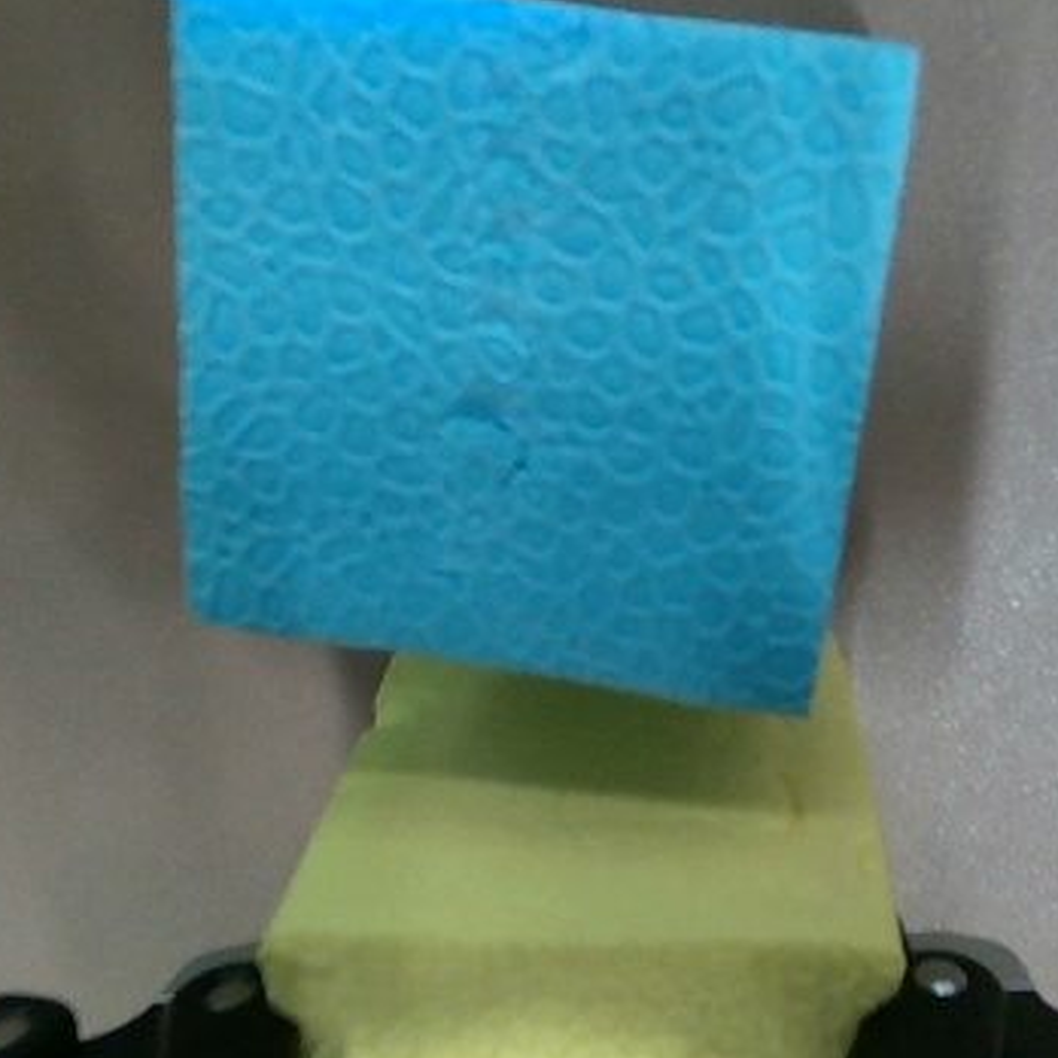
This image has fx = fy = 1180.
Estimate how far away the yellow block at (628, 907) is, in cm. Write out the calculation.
Physical size ≈ 5.9 cm
Edge pixels: (273, 918), (893, 900)
Size in pixels = sqrt((893 - 273)^2 + (918 - 900)^2) = 620 px
Distance = focal length * physical size / size in pixels = 1180 * 5.9 / 620 = 11.2 cm
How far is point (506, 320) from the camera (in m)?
0.098
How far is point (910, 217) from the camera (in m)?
0.153
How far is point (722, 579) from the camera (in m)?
0.103
